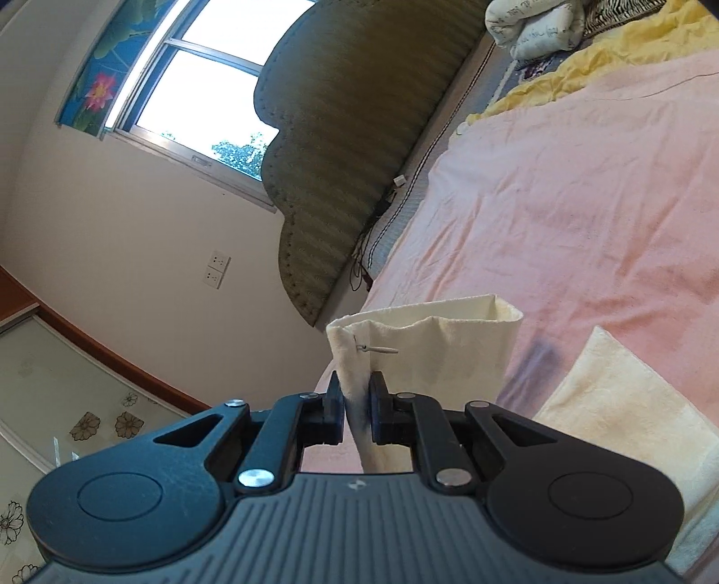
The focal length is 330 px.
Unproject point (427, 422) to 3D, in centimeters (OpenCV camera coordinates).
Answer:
(1.7, 2.9, 7.9)

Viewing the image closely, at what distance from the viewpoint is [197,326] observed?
1629 millimetres

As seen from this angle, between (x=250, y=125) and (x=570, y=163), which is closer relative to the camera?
(x=570, y=163)

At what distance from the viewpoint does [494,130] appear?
48.0 centimetres

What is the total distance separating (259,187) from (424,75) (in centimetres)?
95.5

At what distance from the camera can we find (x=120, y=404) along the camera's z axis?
4.536 feet

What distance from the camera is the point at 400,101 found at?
134.1cm

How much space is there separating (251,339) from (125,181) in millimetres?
1104

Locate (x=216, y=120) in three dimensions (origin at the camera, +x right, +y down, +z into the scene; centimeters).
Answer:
(-70.6, -91.0, 138.7)

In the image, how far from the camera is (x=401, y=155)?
4.711 feet

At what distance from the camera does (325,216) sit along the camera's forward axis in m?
1.49

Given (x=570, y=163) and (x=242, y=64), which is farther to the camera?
(x=242, y=64)

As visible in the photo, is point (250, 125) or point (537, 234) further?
point (250, 125)

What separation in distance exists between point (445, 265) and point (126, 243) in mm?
1712

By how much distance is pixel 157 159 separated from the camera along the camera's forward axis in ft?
4.47

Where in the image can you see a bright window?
(212,89)

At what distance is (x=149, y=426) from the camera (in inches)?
55.10

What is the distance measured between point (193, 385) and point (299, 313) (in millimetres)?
789
